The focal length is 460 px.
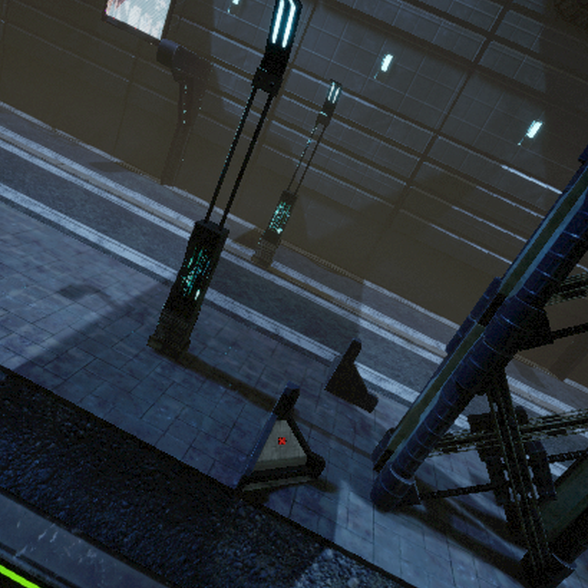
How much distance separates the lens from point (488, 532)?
7.72m

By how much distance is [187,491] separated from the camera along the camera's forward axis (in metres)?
5.95

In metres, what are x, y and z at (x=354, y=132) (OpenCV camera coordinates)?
(2.18, -5.98, 18.39)

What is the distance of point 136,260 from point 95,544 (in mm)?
7755

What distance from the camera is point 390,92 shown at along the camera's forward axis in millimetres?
18073

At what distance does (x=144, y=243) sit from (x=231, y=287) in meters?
2.76

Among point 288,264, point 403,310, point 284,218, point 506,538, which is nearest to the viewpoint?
point 506,538

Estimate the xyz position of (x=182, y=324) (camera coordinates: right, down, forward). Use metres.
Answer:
(-1.98, 0.57, 7.89)

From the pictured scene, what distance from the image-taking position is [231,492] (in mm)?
5997

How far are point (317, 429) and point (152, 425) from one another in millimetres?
3127

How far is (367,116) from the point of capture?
18181 mm

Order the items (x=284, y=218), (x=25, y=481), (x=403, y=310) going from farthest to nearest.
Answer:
1. (x=403, y=310)
2. (x=284, y=218)
3. (x=25, y=481)

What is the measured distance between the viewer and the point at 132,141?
19991mm

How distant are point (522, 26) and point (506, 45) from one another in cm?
61

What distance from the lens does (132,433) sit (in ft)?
19.8

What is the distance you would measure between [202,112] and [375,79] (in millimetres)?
6723

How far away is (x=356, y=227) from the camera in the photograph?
768 inches

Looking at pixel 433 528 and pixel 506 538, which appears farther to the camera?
pixel 506 538

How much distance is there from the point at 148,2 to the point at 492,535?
20744 millimetres

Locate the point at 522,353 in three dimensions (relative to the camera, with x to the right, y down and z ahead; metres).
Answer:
(9.31, 2.59, 19.82)

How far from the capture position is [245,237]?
1773 centimetres

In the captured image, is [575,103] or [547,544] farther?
[575,103]
